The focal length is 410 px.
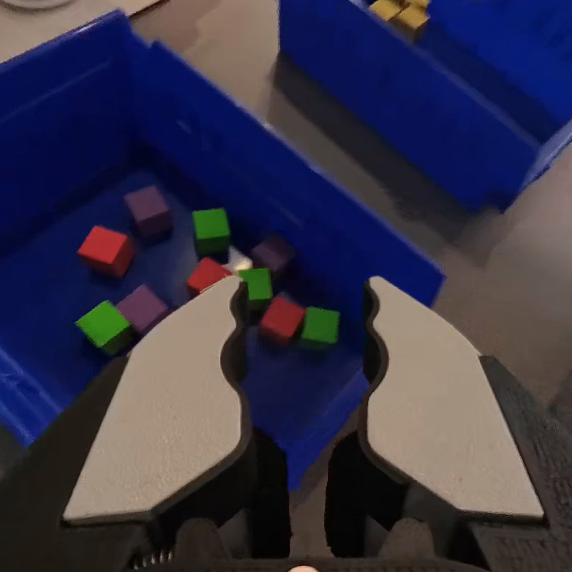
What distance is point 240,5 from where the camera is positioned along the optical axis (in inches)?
18.39

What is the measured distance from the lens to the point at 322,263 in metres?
0.311

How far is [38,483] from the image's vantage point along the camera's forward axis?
6.6 cm

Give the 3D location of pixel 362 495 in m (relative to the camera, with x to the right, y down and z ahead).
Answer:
(0.015, 0.040, 0.073)

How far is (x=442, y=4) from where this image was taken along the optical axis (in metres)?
0.475

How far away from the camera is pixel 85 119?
321mm

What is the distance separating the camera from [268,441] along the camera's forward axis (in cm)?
26.9

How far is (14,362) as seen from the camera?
0.246m

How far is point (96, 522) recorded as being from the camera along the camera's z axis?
0.060m

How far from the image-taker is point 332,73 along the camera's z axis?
40.6 centimetres

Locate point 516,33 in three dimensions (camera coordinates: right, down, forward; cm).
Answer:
(24.7, -26.4, 43.9)

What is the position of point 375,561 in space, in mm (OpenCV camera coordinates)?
(12, 36, 50)
